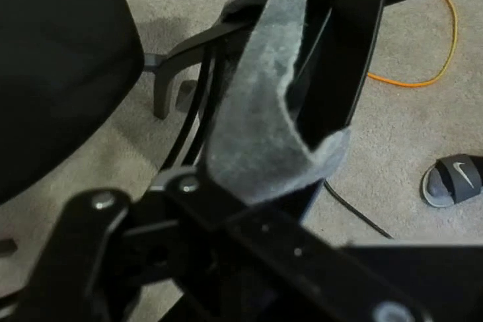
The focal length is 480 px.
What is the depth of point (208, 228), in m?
0.097
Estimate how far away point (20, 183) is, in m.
0.623
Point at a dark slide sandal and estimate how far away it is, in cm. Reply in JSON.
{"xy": [453, 182], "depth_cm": 123.2}
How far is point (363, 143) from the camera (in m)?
1.235
